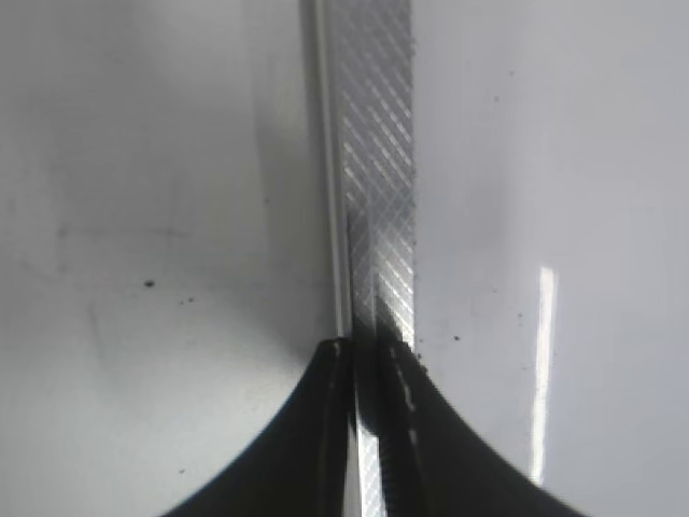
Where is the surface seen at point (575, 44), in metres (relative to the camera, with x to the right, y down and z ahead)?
(0.050, -0.043, 0.117)

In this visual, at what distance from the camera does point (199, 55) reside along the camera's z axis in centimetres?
10.1

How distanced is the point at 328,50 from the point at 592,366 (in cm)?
10.7

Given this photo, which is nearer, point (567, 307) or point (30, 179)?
point (30, 179)

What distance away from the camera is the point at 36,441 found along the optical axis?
0.113 metres

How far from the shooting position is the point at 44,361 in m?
0.109

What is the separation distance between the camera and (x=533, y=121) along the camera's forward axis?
119mm

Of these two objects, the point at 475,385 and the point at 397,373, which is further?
the point at 475,385

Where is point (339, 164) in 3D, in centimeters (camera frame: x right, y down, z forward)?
(-0.1, -1.6, 10.8)

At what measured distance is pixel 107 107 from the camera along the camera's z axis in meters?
0.099

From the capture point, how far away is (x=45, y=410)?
0.368ft

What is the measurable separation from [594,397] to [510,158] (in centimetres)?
7.4

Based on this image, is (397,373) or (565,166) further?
(565,166)

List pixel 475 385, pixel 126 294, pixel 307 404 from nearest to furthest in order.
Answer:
pixel 307 404
pixel 126 294
pixel 475 385

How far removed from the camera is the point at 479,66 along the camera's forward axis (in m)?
0.113

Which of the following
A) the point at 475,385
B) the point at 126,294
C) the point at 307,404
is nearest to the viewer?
the point at 307,404

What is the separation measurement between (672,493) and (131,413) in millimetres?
162

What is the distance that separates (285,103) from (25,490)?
10.0 cm

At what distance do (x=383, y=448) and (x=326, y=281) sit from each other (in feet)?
0.123

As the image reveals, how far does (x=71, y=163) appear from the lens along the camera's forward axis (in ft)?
0.330

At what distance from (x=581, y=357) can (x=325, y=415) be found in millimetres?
87

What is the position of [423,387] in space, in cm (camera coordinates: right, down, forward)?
(1.4, 2.6, 9.5)

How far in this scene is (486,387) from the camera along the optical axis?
0.136m
